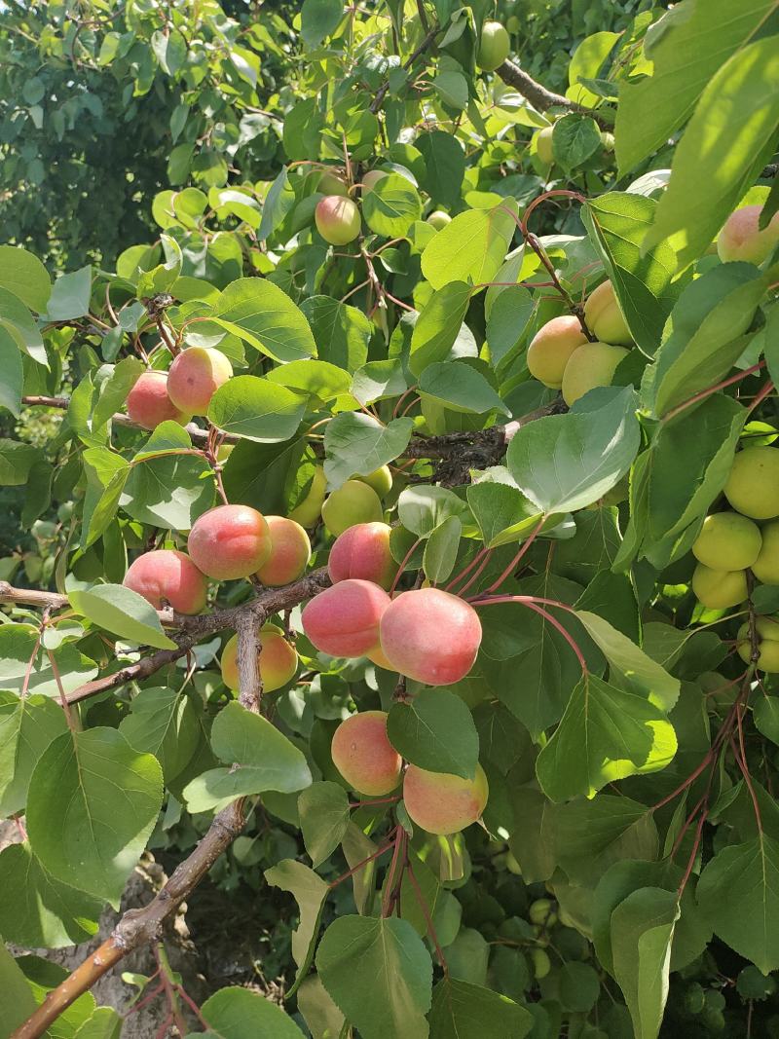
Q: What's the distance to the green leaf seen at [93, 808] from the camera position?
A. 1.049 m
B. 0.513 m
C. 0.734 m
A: B
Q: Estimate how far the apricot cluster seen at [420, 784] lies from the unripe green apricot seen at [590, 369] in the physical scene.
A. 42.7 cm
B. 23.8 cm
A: B
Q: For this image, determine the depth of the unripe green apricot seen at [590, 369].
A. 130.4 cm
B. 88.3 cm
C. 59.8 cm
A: C
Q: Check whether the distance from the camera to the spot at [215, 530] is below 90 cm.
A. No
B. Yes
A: B
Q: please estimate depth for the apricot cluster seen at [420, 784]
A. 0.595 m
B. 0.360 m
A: A
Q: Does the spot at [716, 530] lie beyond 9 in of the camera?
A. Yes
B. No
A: A
